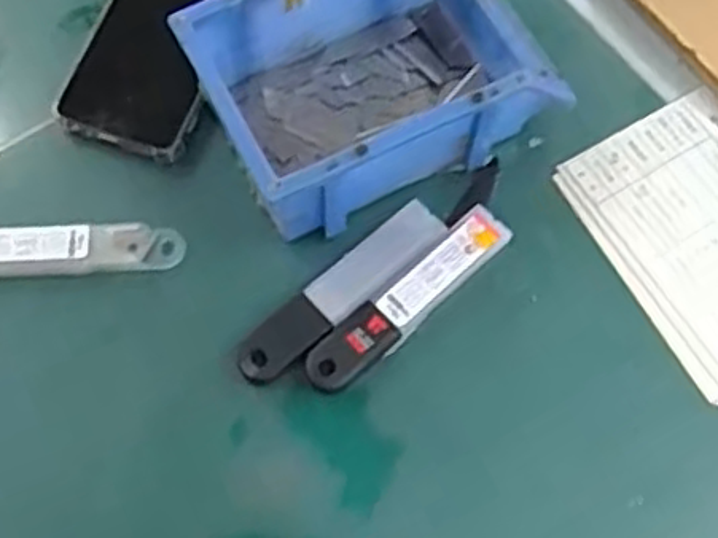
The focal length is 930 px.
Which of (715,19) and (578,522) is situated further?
(715,19)

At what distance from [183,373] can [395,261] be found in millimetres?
122

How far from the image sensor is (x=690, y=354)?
48.2 centimetres

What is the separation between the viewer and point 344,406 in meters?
0.468

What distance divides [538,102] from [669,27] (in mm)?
107

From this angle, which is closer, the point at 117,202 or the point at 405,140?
the point at 405,140

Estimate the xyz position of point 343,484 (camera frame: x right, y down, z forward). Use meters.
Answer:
(-0.008, 0.105, 0.453)

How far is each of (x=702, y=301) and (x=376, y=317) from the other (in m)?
0.171

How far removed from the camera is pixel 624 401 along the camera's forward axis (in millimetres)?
478

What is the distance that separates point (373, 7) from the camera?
20.55 inches

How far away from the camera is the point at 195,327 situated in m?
0.478

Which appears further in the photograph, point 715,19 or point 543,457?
point 715,19

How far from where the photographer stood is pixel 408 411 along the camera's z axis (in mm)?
468

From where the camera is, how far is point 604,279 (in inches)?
19.77

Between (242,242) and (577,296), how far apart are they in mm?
180

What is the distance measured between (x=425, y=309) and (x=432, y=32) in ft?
0.547

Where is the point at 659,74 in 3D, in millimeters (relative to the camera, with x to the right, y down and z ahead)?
(170, -110, 534)

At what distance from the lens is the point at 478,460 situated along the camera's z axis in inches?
18.13

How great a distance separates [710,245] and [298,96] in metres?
0.236

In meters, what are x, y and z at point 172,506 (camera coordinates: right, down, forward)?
(-0.089, 0.114, 0.443)

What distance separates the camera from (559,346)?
48.9cm
